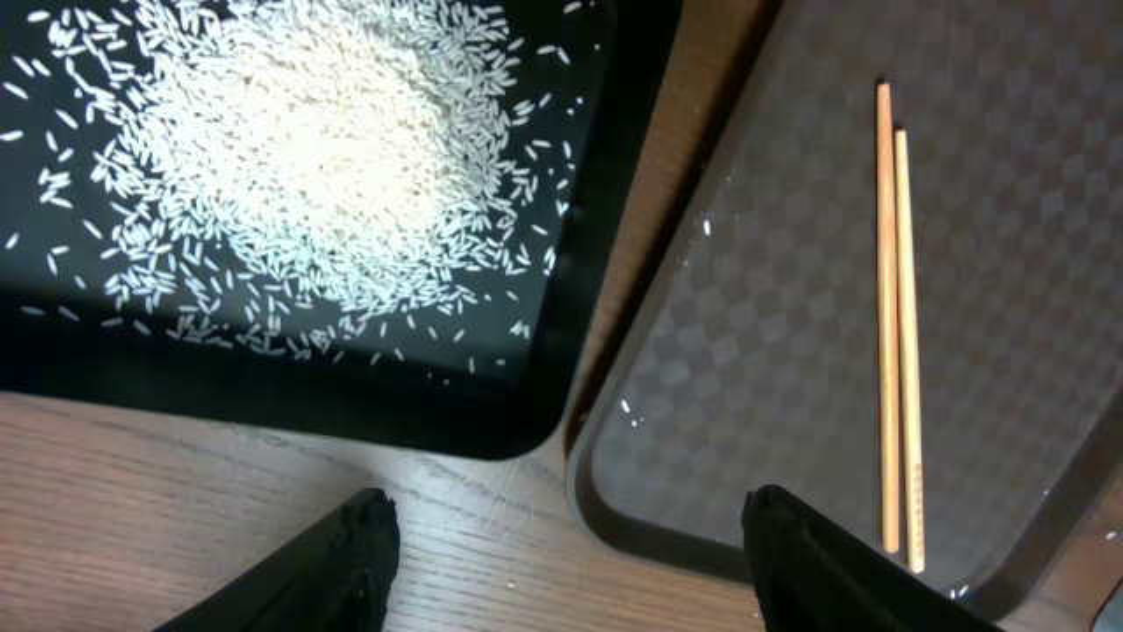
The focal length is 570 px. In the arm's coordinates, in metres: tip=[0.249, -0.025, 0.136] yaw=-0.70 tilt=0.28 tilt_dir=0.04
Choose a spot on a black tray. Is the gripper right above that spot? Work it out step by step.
Black tray: pixel (423, 404)
Spot straight below the gripper: (488, 308)
Error right in the picture ≈ -0.027 m
Error up in the picture ≈ -0.037 m
Picture right, in the arm's axes = (cos(yaw), sin(yaw)) = (cos(-0.70), sin(-0.70)) = (0.765, -0.644)
Picture up, in the arm's axes = (-sin(yaw), cos(yaw)) = (0.644, 0.765)
Move = error right × picture right + error up × picture up = -0.027 × (0.765, -0.644) + (-0.037) × (0.644, 0.765) = (-0.044, -0.011) m
New position = tip + move = (0.249, -0.025) + (-0.044, -0.011) = (0.205, -0.036) m
Length of the move = √((-0.044)² + (-0.011)²) = 0.045 m
Lined up (within 0.02 m)? 0.045 ≥ 0.02, so no
